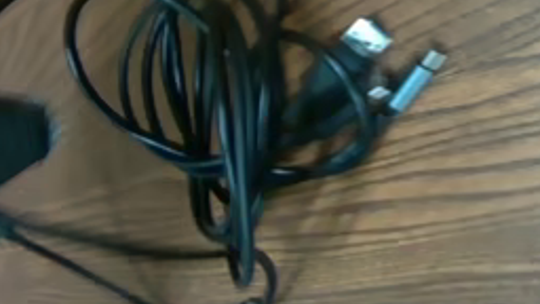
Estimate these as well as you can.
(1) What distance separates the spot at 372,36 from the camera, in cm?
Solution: Around 26 centimetres.
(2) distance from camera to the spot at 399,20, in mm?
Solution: Around 251 millimetres.
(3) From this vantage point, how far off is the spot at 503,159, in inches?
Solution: Around 9 inches.
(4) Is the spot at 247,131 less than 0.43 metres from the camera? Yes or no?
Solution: Yes.
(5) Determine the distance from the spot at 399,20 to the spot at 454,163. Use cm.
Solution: Around 6 centimetres.
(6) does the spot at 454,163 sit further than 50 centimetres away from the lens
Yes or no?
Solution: No.
